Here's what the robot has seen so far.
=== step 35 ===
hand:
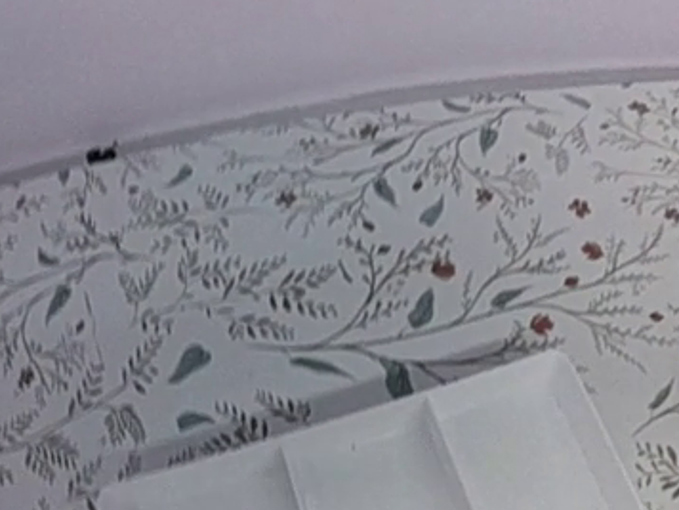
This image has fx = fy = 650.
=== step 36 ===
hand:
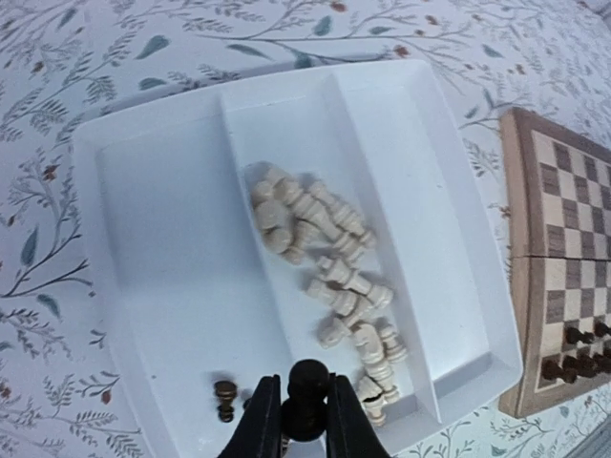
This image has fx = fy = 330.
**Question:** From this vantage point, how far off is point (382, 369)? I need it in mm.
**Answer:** 199 millimeters

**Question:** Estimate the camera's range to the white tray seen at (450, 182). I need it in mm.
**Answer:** 240 millimeters

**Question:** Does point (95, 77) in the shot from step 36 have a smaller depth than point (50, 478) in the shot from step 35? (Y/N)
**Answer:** Y

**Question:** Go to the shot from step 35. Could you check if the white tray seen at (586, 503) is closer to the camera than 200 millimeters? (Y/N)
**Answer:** N

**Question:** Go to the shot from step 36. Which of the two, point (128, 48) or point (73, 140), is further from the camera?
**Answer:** point (128, 48)

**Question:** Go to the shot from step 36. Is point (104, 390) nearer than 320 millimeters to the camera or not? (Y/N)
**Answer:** Y

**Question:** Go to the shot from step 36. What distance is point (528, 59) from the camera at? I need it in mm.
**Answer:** 305 millimeters

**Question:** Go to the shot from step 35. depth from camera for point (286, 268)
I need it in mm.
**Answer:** 433 millimeters

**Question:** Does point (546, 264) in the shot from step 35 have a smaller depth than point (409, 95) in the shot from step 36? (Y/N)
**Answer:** N

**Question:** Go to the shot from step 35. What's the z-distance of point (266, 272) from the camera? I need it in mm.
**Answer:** 433 millimeters

